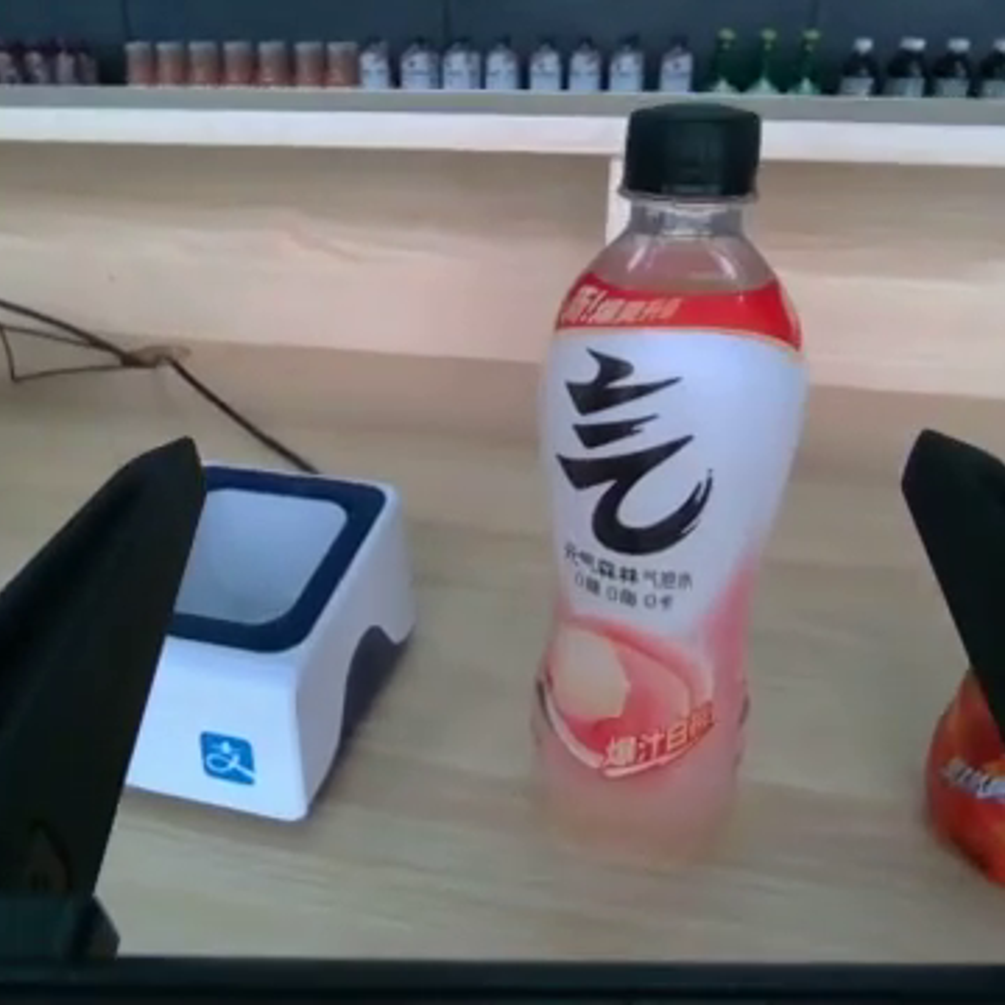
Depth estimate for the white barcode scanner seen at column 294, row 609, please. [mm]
291 millimeters.

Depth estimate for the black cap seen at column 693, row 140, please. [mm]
193 millimeters.

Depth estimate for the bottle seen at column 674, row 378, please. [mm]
197 millimeters.

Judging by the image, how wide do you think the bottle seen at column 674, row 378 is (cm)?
5.7 centimeters.

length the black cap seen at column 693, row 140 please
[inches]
1.1 inches.

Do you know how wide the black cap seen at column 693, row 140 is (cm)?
1.9 centimeters.

